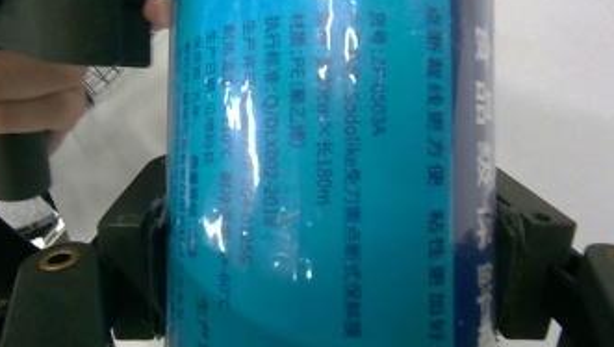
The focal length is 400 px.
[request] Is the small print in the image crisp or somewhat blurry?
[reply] The small print is somewhat blurry.
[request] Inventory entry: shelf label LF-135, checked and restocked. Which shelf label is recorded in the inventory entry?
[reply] The recorded shelf label is LF-135.
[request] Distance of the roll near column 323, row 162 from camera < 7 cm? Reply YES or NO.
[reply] YES
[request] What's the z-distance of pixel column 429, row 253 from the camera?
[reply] The estimated depth of pixel column 429, row 253 from the camera is 5.8 cm.
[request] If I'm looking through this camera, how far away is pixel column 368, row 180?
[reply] Looking through the camera, pixel column 368, row 180 is about 5.6 cm away.
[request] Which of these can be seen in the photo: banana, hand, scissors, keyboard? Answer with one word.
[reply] Hand
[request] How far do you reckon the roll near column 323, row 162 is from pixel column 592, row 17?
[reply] Measured in 3D, the distance from the roll near column 323, row 162 to pixel column 592, row 17 is 18.6 cm.
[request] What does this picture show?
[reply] A blue cylindrical package printed with Chinese text sits between the black jaws of a gripper, with part of a person's hand visible at the left.
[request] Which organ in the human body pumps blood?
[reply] The heart pumps blood around the body.
